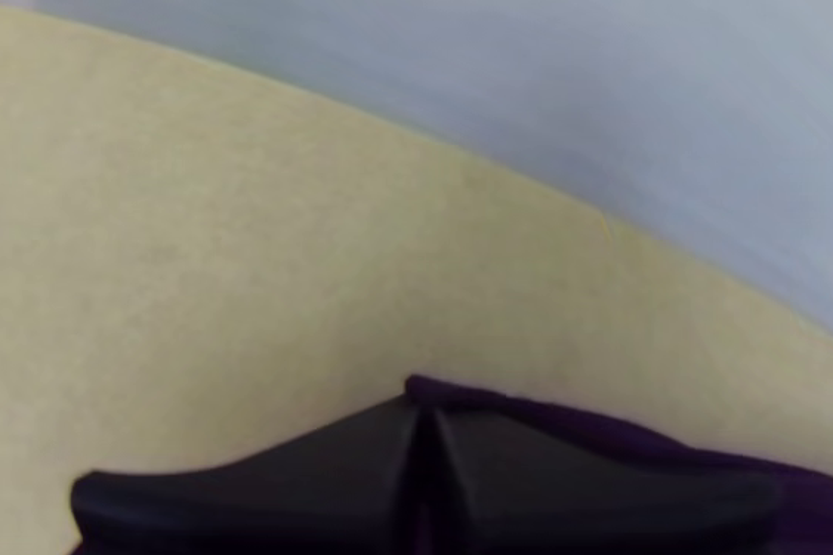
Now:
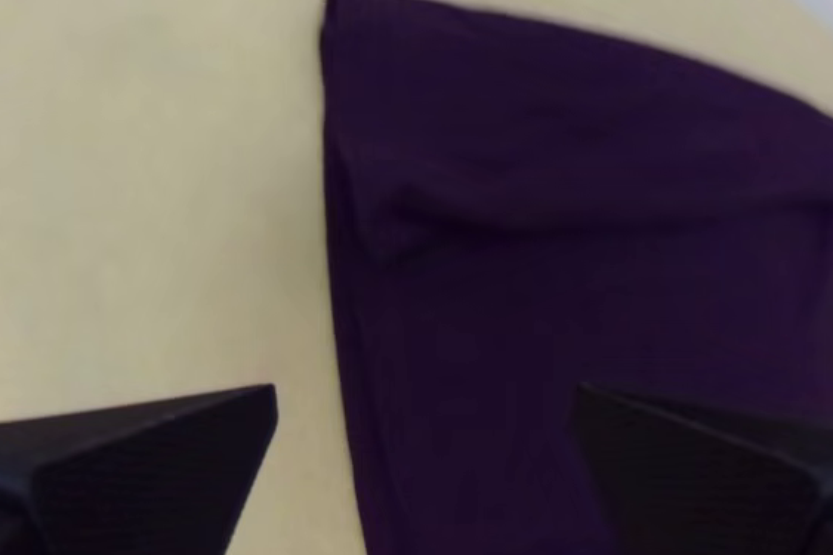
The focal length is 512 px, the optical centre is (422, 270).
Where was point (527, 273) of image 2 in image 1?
out of view
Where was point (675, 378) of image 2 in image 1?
out of view
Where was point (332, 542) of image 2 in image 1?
out of view
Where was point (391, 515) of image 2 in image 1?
out of view
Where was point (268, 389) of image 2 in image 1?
on the gripper
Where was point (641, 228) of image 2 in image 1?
out of view
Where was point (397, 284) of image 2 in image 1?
out of view
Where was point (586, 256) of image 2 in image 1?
out of view
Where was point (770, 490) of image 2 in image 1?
on the gripper
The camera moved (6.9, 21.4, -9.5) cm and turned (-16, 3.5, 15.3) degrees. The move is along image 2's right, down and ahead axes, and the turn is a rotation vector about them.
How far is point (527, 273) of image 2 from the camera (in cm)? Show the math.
In image 1: out of view, so can't triangulate
Estimated depth ≈ 24.6 cm
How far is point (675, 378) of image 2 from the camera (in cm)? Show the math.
In image 1: out of view, so can't triangulate
Estimated depth ≈ 26.4 cm
